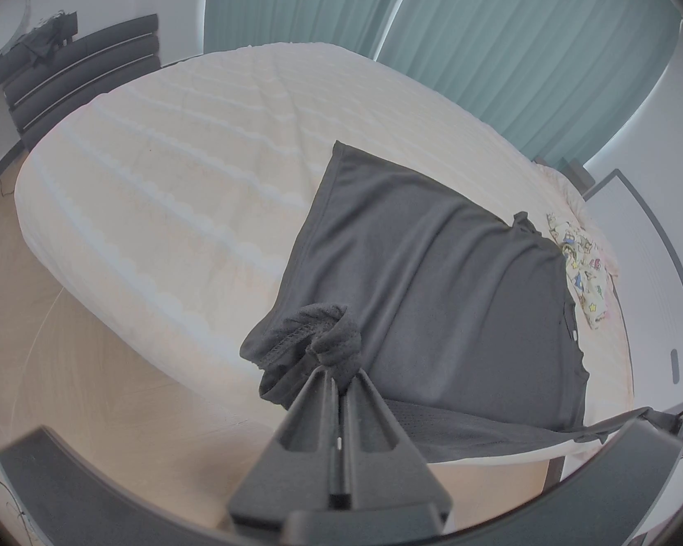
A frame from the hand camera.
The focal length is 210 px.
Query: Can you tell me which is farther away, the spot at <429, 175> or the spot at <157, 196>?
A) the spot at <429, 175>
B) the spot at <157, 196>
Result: A) the spot at <429, 175>
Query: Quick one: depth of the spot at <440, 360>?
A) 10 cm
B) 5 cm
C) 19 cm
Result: C) 19 cm
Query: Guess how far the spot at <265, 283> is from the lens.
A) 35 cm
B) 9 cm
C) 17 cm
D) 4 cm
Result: C) 17 cm
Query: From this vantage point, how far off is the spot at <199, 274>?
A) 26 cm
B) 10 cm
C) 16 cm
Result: C) 16 cm
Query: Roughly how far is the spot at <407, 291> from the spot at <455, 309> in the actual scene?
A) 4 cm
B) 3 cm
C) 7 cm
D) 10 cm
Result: C) 7 cm
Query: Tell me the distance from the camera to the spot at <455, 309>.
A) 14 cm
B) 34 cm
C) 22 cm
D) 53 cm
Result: C) 22 cm
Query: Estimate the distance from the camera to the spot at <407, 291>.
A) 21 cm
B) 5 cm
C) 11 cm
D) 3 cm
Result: A) 21 cm
